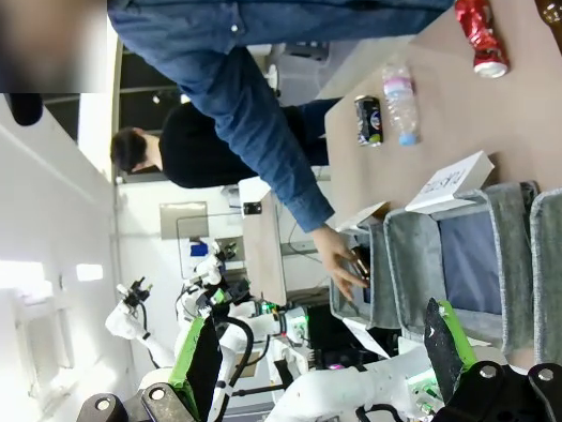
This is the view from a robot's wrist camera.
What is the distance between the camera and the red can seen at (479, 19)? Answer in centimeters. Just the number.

46.7

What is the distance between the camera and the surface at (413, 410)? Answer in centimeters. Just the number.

89.5

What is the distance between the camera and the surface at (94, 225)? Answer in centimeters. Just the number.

425.5

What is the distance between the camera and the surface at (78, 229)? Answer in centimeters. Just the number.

366.6

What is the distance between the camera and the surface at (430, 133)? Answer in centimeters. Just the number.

68.2

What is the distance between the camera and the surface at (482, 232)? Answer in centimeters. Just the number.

56.0

